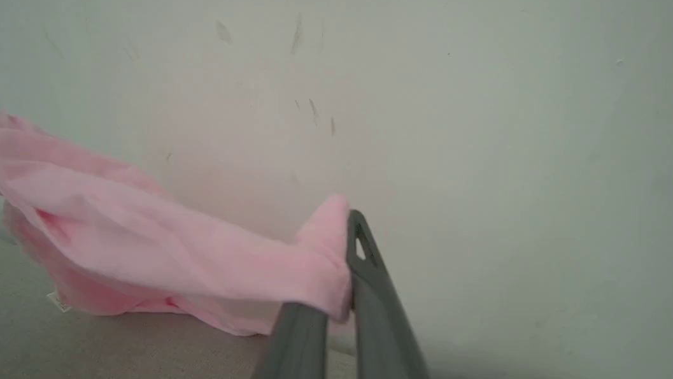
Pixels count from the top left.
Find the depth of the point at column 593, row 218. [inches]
The photo places the point at column 593, row 218 at a depth of 9.7 inches.
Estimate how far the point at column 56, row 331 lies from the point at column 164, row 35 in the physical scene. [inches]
The vector from the point at column 164, row 35 to the point at column 56, row 331 has a length of 11.5 inches.
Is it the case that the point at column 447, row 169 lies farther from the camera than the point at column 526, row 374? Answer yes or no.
no
